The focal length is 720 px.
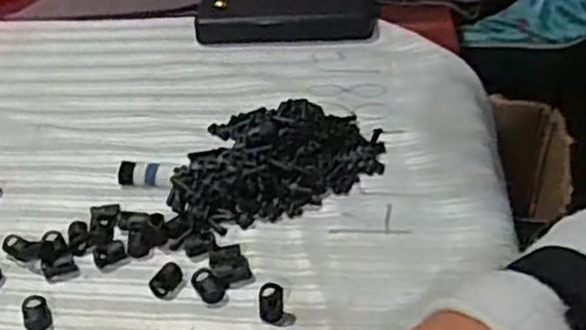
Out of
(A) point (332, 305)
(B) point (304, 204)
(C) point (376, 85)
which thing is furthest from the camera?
(C) point (376, 85)

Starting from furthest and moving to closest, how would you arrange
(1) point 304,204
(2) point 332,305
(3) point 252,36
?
(3) point 252,36 → (1) point 304,204 → (2) point 332,305

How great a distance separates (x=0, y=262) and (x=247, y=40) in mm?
282

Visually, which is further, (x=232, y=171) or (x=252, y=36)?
(x=252, y=36)

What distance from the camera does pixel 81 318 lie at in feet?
1.29

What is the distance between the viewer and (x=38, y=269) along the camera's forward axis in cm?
41.8

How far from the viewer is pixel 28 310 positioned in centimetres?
38.9

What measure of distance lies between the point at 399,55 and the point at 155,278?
0.874 ft

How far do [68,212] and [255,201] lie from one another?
0.13 meters

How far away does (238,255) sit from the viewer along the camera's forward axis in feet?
1.39

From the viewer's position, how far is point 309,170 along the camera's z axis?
470 mm

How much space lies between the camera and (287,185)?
17.97 inches

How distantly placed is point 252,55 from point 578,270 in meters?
0.35

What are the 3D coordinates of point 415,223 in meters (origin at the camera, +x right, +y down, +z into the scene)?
(0.070, 0.035, 0.438)

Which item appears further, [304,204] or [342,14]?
[342,14]

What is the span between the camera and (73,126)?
53.9 centimetres

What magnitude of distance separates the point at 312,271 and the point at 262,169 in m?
0.08

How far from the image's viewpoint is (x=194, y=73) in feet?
1.92

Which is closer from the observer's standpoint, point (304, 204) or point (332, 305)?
point (332, 305)

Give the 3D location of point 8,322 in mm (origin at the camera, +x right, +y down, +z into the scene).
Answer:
(-161, 89, 390)

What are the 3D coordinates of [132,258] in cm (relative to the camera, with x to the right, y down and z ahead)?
(-9.7, 5.7, 42.7)

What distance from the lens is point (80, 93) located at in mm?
577

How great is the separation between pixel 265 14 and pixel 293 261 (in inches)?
10.34
